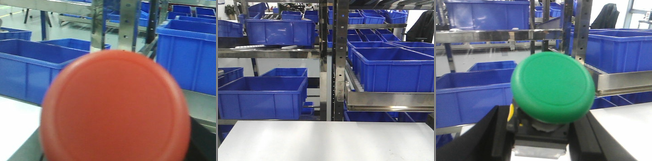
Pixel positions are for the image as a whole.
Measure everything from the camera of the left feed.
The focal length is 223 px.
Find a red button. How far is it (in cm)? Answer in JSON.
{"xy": [117, 110], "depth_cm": 6.9}
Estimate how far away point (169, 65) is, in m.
0.57
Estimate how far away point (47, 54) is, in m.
1.17
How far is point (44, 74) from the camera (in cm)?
81.0
